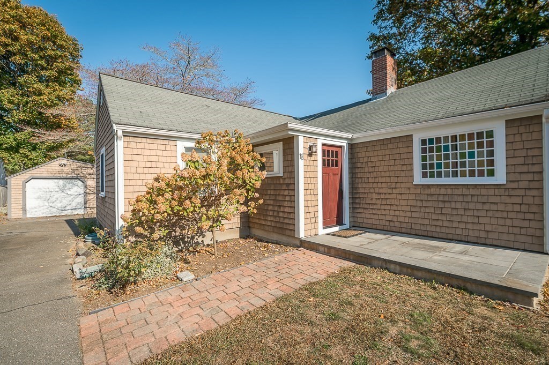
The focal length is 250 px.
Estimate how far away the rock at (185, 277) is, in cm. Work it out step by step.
Endpoints: (177, 278), (193, 274)
Physical span ≈ 28.8 cm
Span in the image = sqrt((193 - 177)^2 + (278 - 274)^2) = 16 px
Distance from the camera = focal length * physical span / span in the image = 250 * 28.8 / 16 = 450.0 cm
